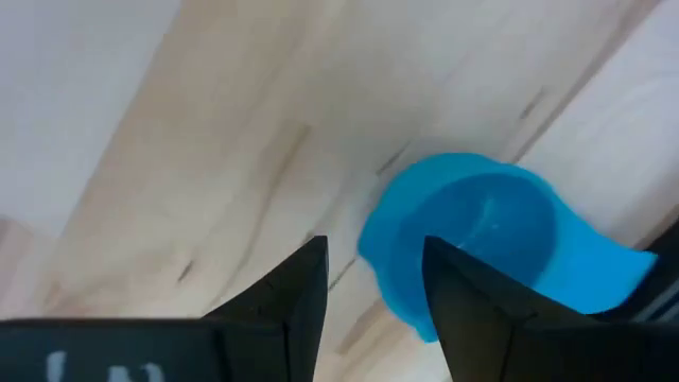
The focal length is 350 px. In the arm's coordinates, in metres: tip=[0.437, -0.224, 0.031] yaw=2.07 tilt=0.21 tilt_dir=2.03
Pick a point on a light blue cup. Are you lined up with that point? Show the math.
Light blue cup: at (466, 239)
Going straight down, the gripper lands at: (353, 210)
Offset right in the picture ≈ 0.037 m
Offset up in the picture ≈ -0.004 m
Picture right, in the arm's axes = (cos(yaw), sin(yaw)) = (cos(2.07), sin(2.07)) = (-0.479, 0.878)
Picture up, in the arm's axes = (-sin(yaw), cos(yaw)) = (-0.878, -0.479)
Move = offset right × picture right + offset up × picture up = 0.037 × (-0.479, 0.878) + (-0.004) × (-0.878, -0.479) = (-0.014, 0.034) m
Target = tip + move = (0.437, -0.224) + (-0.014, 0.034) = (0.423, -0.190) m
Distance to move = √((-0.014)² + 0.034²) = 0.037 m
Lined up (within 0.02 m)? 0.037 ≥ 0.02, so no
